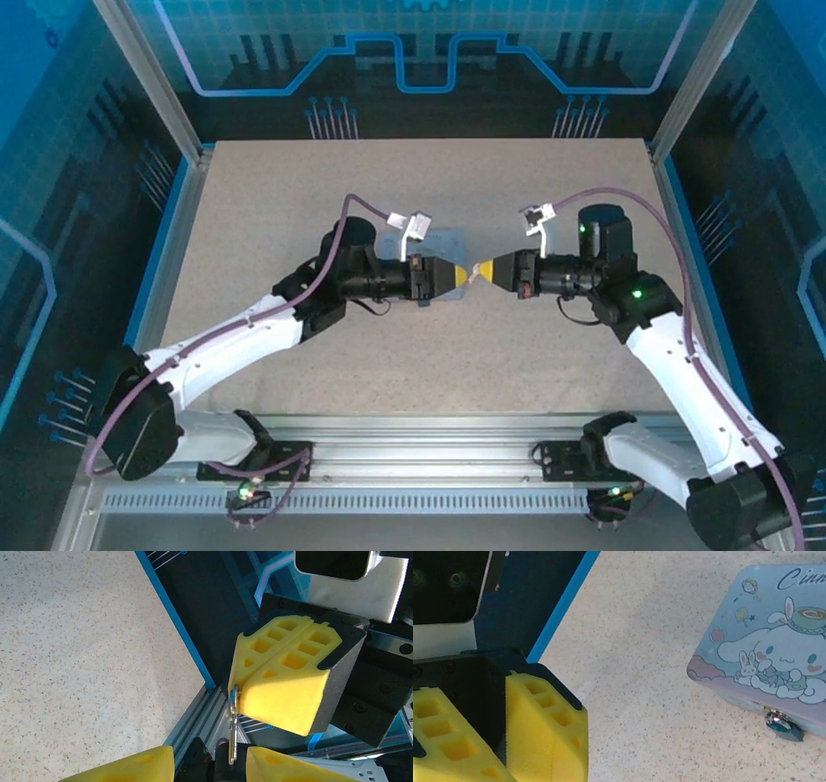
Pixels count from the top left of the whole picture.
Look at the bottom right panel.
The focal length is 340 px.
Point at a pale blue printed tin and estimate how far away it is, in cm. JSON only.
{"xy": [789, 658], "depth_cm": 27.2}
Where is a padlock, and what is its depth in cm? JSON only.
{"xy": [782, 724], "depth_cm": 29.4}
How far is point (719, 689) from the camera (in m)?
0.313
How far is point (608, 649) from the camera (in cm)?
58.4
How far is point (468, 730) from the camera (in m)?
0.122
